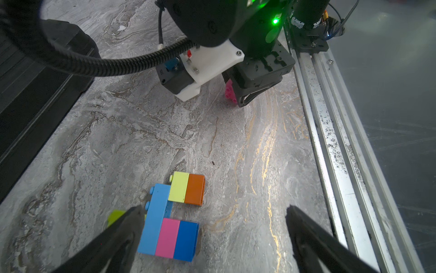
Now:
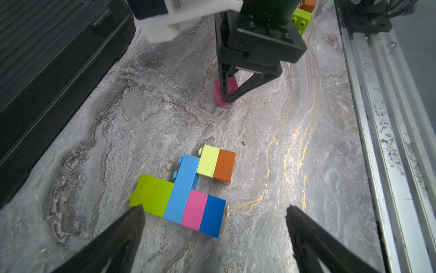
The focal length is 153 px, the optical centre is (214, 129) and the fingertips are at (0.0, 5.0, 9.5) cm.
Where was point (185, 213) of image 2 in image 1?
[158, 243]
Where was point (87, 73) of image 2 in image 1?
[50, 110]
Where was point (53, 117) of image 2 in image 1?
[11, 162]
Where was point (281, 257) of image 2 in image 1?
[253, 267]
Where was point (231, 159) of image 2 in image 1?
[201, 182]
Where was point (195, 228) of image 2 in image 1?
[169, 256]
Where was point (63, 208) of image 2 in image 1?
[27, 260]
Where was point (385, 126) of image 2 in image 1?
[329, 132]
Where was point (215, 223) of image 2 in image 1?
[188, 248]
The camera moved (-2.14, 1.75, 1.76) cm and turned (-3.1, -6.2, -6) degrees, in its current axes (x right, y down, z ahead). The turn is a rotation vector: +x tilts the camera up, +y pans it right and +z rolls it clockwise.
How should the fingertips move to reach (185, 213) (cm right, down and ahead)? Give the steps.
Same point in image 1: (158, 243)
Lens distortion: small
Corrected for the turn = (158, 243) rotated by (3.1, 6.2, 6) degrees = (168, 222)
Disparity in x = 168 − 185 = -17 px
Pixels from centre = 168 − 214 = -46 px
Depth = (focal length × move right − pixels from centre × move ahead) / disparity = (153 × (-2.14) − (-46) × 1.76) / (-17) = (-327.42 − (-80.96)) / (-17) = -246.46 / (-17) = 14.5 cm
Right of the camera ≈ -2.8 cm
Down from the camera ≈ 7.5 cm
From the fingertips = (right, down, depth) − fingertips = (-2.8, 7.5, 14.5) − (0.0, 5.0, 9.5) = (-2.8, 2.5, 5.0) cm
Would closing now pinch that exact spot? no
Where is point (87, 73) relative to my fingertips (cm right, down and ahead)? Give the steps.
Same point in image 1: (50, 110)
Lens distortion: small, but non-square pixels can throw off triangulation
Estimated depth ≈ 22.6 cm
Right of the camera ≈ -18.9 cm
Down from the camera ≈ -7.7 cm
From the fingertips = (right, down, depth) − fingertips = (-18.9, -7.7, 22.6) − (0.0, 5.0, 9.5) = (-18.9, -12.7, 13.1) cm
Would closing now pinch that exact spot? no
